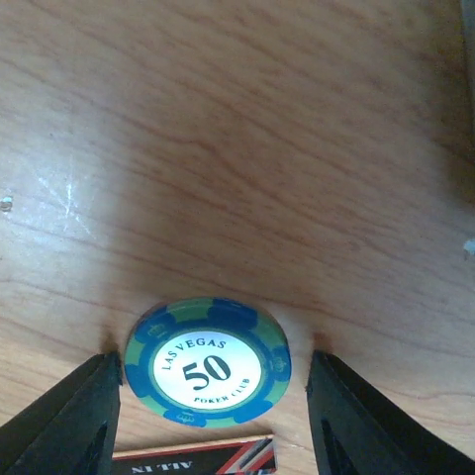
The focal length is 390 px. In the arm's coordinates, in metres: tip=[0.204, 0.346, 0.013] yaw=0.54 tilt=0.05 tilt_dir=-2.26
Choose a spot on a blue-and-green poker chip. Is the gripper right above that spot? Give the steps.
Blue-and-green poker chip: pixel (209, 361)
Spot straight below the gripper: (213, 374)
Gap right in the image ≈ 0.000 m
Gap up in the image ≈ 0.007 m
Image right, in the arm's axes = (cos(yaw), sin(yaw)) = (cos(0.54), sin(0.54)) = (0.858, 0.514)
Image up, in the arm's axes = (-sin(yaw), cos(yaw)) = (-0.514, 0.858)
Move = gap right · image right + gap up · image up = 0.000 · (0.858, 0.514) + 0.007 · (-0.514, 0.858) = (-0.004, 0.006) m
Target = tip + move = (0.204, 0.346) + (-0.004, 0.006) = (0.200, 0.352) m
Distance to move = √((-0.004)² + 0.006²) = 0.007 m
Lined up (within 0.02 m)? 0.007 < 0.02, so yes
